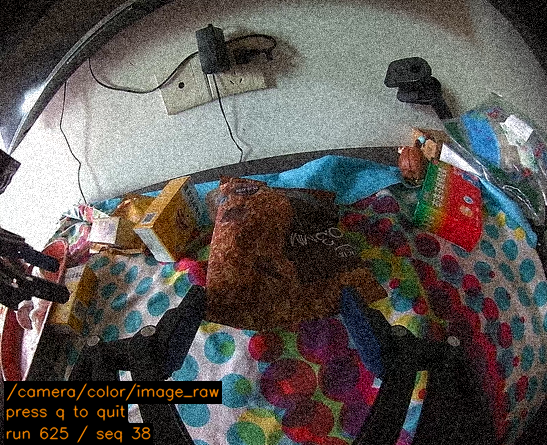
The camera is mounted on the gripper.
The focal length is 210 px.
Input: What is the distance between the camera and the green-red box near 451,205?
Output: The green-red box near 451,205 appears at a camera distance of 13.9 centimetres.
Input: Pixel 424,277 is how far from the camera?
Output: The range from the camera to pixel 424,277 is 13.0 centimetres.
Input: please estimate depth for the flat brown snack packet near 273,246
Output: The camera's distance to the flat brown snack packet near 273,246 comes out to 12.9 centimetres.
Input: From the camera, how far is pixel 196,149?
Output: Seen from the camera, pixel 196,149 lies at a depth of 32.9 centimetres.
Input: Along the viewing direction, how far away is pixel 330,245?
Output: The scene depth at pixel 330,245 is 14.1 centimetres.
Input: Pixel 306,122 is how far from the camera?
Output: Pixel 306,122 is at a depth of 29.7 centimetres.
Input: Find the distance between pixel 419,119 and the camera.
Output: The range from the camera to pixel 419,119 is 26.5 centimetres.
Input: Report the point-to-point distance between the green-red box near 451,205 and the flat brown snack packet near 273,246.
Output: The distance separating the green-red box near 451,205 and the flat brown snack packet near 273,246 is roughly 16.6 centimetres.
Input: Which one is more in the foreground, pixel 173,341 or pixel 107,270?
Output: For pixel 173,341 versus pixel 107,270, closer to the camera is pixel 173,341.
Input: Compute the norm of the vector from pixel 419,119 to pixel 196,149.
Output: The estimated distance from pixel 196,149 to pixel 419,119 is 40.3 centimetres.
